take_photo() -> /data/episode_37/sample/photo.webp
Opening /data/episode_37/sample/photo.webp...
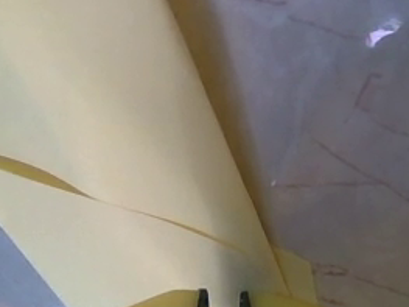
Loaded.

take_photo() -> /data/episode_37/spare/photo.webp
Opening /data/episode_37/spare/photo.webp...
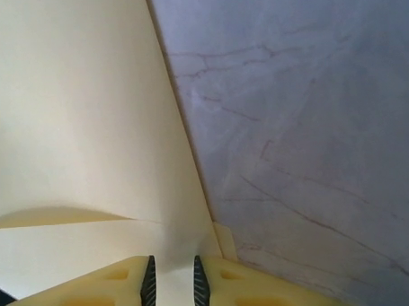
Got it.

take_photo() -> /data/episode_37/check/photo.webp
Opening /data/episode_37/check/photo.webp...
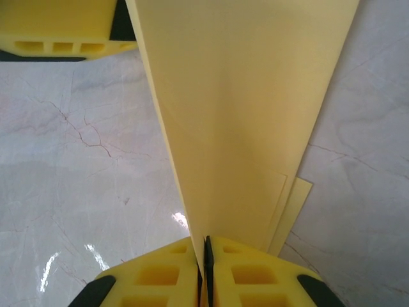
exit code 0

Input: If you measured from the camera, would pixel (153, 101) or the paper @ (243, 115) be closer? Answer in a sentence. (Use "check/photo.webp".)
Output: Of pixel (153, 101) and the paper @ (243, 115), the camera is closer to the paper @ (243, 115).
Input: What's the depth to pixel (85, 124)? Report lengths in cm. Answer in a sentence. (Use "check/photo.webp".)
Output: In camera coordinates, pixel (85, 124) has a depth of 14.8cm.
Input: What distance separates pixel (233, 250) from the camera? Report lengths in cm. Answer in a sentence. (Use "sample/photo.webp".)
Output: The camera is separated from pixel (233, 250) by 8.8cm.
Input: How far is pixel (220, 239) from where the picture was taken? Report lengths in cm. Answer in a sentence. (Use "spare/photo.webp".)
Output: The estimated depth of pixel (220, 239) from the camera is 8.7cm.
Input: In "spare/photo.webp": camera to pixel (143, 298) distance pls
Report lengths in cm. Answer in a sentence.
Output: The distance from the camera to pixel (143, 298) is 7.5cm.
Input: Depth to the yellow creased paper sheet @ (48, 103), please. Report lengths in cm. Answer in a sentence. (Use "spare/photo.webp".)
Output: From the lens, the yellow creased paper sheet @ (48, 103) is about 9.8cm away.
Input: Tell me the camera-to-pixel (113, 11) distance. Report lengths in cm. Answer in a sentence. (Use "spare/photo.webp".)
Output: Pixel (113, 11) is at a depth of 6.7cm.
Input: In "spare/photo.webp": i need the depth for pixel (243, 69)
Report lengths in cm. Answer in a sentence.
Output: Pixel (243, 69) lies at roughly 5.5cm from the camera.
